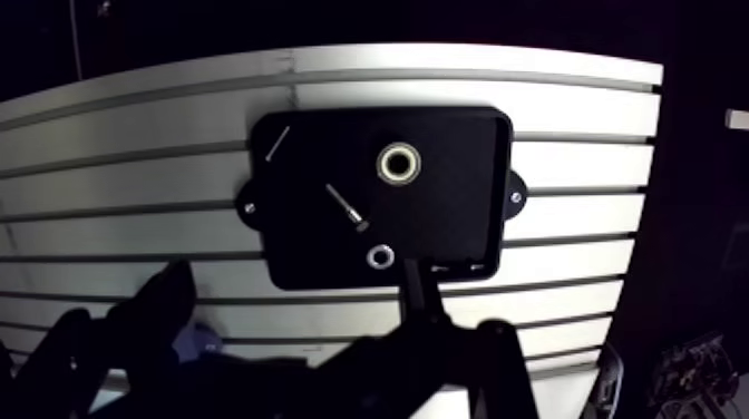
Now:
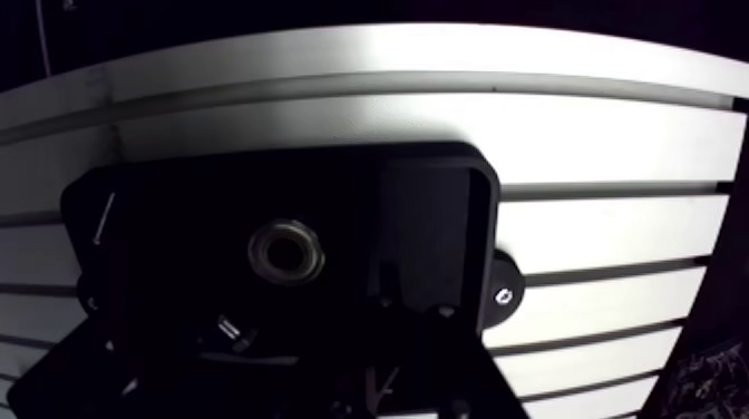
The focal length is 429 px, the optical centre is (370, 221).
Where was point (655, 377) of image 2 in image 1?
[620, 281]
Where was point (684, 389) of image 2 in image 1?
[669, 379]
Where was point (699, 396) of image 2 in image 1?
[683, 385]
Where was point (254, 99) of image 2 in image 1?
[384, 78]
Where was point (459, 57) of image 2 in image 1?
[493, 62]
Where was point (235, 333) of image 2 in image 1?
[358, 219]
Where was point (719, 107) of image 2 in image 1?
[642, 91]
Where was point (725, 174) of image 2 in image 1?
[649, 131]
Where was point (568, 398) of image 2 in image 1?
[561, 289]
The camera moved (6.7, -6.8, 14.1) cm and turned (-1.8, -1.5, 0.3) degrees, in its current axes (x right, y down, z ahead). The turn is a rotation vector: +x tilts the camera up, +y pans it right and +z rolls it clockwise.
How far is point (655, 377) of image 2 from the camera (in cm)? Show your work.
Match in image 1: (620, 281)
Lens distortion: too large to triangulate
Depth ~ 25.7 cm
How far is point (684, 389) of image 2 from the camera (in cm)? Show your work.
Match in image 1: (669, 379)
Lens distortion: too large to triangulate
Depth ~ 153.9 cm
